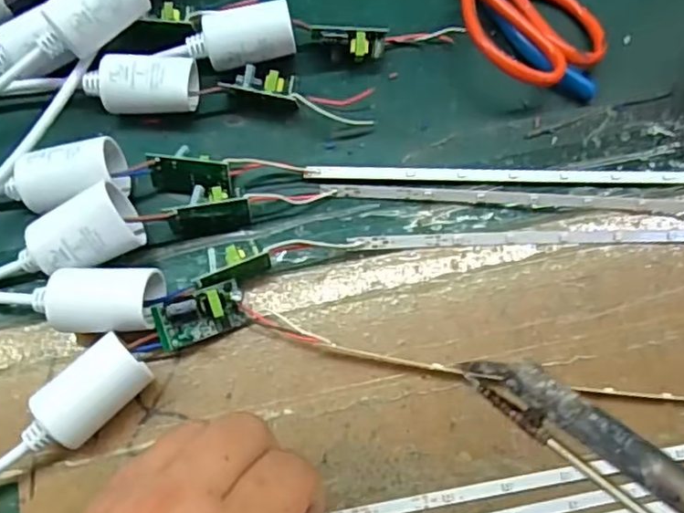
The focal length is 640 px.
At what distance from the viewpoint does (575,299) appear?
29.6 cm

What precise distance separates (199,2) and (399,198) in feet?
0.511

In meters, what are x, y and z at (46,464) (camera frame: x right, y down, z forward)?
(-0.124, 0.087, 0.260)

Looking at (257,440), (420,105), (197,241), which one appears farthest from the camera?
(420,105)

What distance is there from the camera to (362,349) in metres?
0.283

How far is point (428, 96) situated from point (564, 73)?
0.225 ft

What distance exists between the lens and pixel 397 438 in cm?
27.0

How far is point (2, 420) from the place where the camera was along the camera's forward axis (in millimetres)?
267

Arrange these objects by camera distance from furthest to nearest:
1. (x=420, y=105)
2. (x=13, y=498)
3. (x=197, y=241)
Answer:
(x=420, y=105) > (x=197, y=241) > (x=13, y=498)

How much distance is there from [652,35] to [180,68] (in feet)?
0.825

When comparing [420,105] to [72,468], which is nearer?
[72,468]

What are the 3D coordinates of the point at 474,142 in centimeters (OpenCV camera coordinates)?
(6.7, -5.7, 32.9)

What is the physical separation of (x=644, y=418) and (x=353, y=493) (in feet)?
0.427

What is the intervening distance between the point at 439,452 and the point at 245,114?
0.632 ft

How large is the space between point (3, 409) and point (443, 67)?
27.0cm

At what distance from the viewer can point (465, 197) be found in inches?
12.25

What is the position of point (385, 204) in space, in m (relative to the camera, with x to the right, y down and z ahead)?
(0.021, -0.025, 0.314)

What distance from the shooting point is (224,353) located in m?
0.281

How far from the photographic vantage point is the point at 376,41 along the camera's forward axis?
1.091 feet

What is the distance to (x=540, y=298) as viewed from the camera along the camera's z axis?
0.967 ft

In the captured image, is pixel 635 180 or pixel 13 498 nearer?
pixel 13 498

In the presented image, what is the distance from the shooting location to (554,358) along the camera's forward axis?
11.20 inches

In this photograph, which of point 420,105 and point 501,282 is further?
point 420,105
